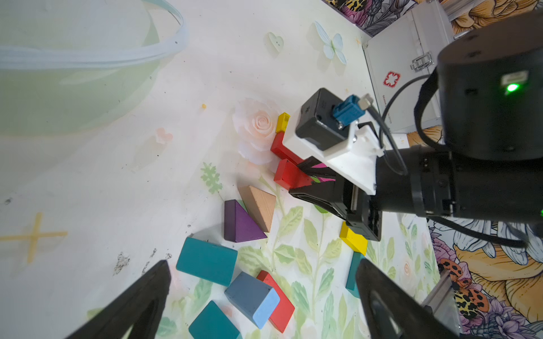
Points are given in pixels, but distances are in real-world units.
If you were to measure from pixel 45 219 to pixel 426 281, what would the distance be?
727 mm

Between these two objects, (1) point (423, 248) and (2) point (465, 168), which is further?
(1) point (423, 248)

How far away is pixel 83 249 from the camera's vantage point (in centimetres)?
15.3

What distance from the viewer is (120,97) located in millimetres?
188

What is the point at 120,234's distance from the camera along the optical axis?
167 mm

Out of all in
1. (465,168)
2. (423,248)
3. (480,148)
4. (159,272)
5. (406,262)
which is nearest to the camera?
(159,272)

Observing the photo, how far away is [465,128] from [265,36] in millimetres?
304

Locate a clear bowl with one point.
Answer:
(88, 58)

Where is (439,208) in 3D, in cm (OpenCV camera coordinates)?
(14.1, 3.4, 15.3)

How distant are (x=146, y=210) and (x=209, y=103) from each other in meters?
0.14

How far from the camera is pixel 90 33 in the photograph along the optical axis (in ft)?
0.60

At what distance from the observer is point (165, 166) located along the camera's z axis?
0.20m

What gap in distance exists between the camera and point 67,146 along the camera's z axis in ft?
0.52

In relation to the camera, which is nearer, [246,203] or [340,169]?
[340,169]

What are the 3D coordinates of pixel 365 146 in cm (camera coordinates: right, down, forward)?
(9.5, -1.6, 18.0)

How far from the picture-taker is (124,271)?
164 mm

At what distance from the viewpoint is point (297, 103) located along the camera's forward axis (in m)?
0.34

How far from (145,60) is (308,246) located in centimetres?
30.8
